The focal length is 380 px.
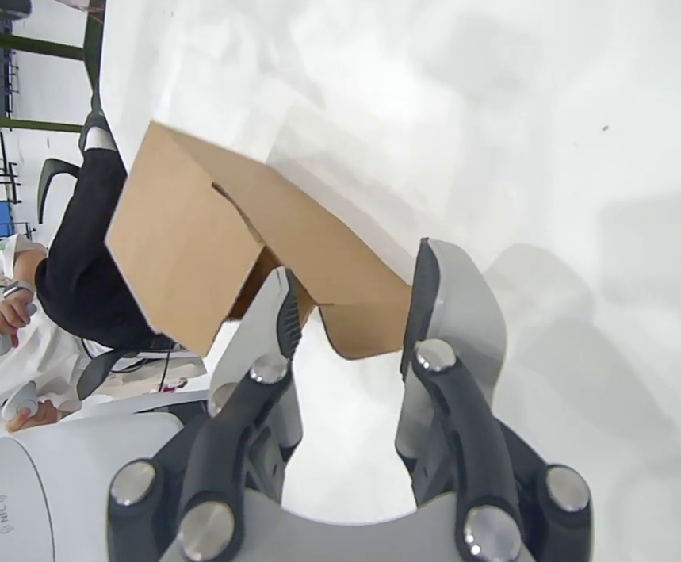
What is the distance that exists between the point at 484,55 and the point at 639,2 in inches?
2.05

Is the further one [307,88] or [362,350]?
[307,88]

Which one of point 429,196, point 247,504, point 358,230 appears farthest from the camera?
point 358,230

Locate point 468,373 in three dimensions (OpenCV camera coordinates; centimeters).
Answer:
(2.7, 2.0, 8.0)

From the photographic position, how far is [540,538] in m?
0.060

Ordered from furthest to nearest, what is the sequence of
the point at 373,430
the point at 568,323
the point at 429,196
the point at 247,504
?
the point at 373,430, the point at 429,196, the point at 568,323, the point at 247,504

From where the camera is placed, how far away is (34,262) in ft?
2.862

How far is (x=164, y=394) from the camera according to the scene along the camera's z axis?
2.156 ft

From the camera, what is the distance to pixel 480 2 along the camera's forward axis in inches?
5.21

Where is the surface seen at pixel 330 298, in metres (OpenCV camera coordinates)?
(-0.004, 0.006, 0.135)

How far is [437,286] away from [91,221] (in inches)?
27.92

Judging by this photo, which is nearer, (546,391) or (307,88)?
(546,391)

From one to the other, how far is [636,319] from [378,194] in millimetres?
124

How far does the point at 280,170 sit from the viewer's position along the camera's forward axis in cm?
25.3

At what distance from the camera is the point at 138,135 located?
1.494 ft

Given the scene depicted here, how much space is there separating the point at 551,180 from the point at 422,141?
0.197 feet

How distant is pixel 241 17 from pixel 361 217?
0.569 ft

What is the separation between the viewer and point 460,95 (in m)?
0.146

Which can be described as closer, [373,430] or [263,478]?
[263,478]

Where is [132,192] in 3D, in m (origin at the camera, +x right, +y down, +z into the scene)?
(-0.114, -0.049, 0.209)

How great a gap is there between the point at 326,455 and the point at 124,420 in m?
0.375

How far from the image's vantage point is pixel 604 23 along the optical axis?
0.105 metres

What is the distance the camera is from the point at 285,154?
24.4 centimetres
